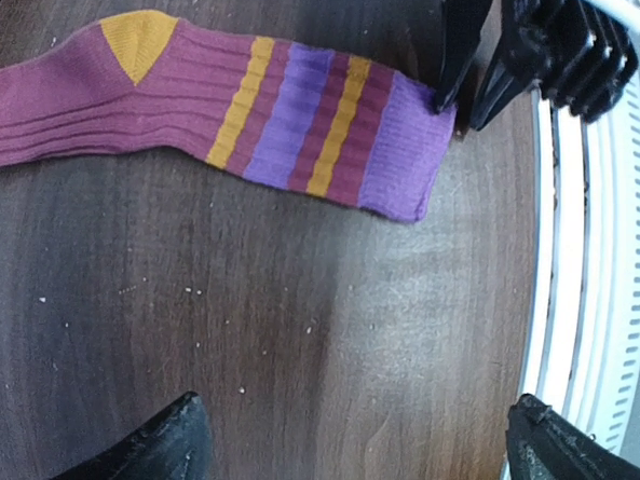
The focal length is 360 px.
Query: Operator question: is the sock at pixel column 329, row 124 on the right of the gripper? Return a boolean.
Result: false
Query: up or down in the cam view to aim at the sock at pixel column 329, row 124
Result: up
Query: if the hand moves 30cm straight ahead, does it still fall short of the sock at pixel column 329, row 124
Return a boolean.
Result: false
